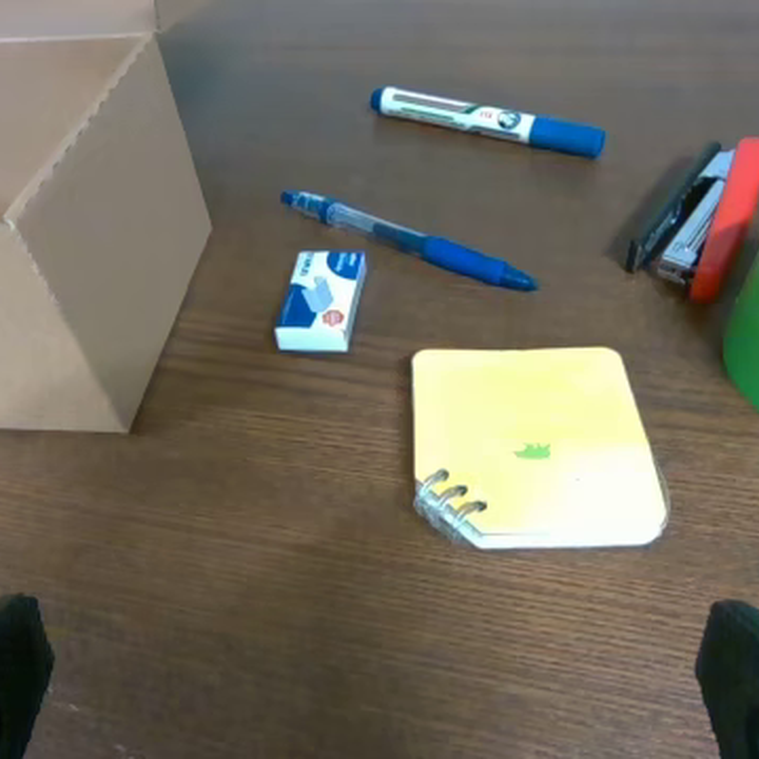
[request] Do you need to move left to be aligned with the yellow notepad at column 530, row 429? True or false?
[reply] false
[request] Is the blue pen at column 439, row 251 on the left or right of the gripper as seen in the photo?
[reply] I'd say right.
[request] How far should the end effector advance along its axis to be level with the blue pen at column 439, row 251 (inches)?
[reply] Looks like 9.5in.
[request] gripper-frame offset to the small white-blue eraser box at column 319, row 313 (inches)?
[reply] It's 1.0in left, 1.0in down and 8.0in forward in the gripper's frame.
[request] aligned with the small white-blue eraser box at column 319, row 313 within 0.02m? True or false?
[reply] false
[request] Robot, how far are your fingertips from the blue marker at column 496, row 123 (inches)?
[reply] Distance is 13.6in.
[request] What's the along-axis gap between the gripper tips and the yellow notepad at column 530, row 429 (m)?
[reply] Around 0.144m forward.
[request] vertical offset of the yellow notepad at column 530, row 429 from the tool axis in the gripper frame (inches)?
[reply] The up/down offset of the yellow notepad at column 530, row 429 from the tool axis, in the gripper frame, is 1.9in down.
